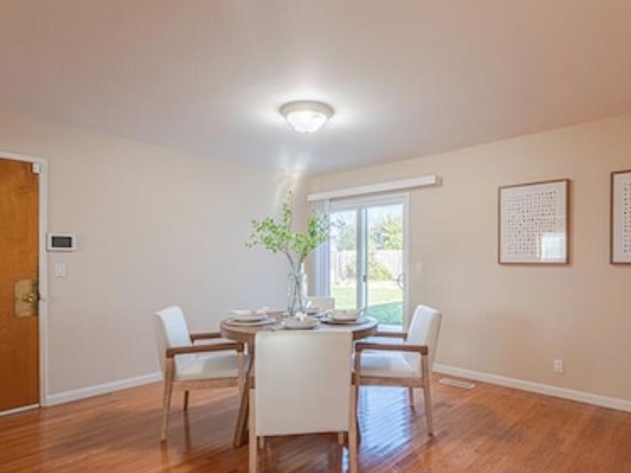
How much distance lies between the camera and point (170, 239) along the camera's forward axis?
431 centimetres

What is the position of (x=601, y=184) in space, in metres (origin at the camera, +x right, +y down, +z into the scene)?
(2.30, -0.41, 3.29)

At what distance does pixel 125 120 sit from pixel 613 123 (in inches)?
153

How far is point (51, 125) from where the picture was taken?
3627 mm

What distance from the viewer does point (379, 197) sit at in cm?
493

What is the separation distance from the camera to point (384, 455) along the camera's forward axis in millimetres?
2469

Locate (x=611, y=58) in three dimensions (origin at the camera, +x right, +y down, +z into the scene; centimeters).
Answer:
(165, -98, 231)

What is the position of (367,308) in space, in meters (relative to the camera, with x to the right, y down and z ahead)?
(0.65, 0.89, 5.08)

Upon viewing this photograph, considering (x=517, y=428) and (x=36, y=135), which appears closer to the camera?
(x=517, y=428)

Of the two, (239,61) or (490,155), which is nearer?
(239,61)

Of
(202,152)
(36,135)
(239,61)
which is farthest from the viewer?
(202,152)

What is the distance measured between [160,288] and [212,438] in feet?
6.07

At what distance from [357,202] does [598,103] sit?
8.81ft

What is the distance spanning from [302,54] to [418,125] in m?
1.49

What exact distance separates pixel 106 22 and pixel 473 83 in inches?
81.8

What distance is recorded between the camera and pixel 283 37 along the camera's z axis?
7.22 feet

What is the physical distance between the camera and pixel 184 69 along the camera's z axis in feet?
8.55

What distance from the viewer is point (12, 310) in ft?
11.1

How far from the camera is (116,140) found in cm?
398

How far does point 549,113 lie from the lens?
10.5 ft

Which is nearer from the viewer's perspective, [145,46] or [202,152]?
[145,46]

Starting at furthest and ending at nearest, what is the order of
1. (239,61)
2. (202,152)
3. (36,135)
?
(202,152) > (36,135) > (239,61)

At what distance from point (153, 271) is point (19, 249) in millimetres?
1082
